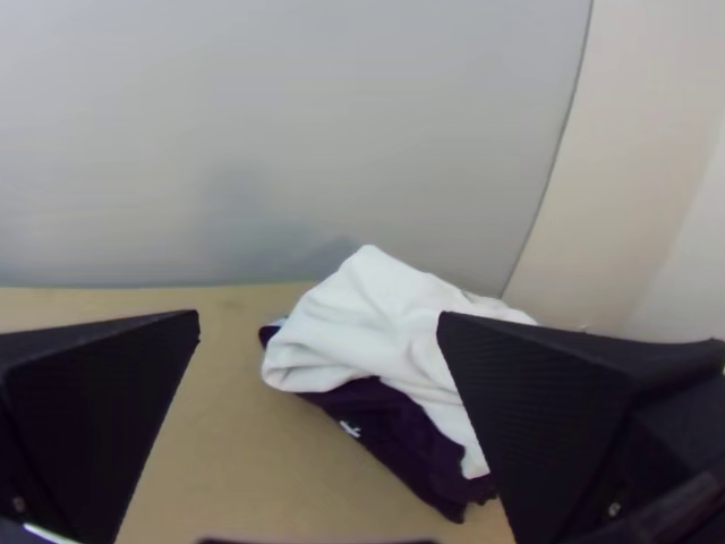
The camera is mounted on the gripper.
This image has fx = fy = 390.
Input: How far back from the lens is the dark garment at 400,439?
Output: 0.351 m
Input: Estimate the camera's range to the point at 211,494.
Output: 0.317 m
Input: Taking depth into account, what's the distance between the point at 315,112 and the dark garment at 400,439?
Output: 0.407 m
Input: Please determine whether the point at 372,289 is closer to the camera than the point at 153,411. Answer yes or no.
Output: no
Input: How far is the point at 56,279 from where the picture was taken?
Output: 0.495 m
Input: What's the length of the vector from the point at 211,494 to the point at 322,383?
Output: 0.162 m
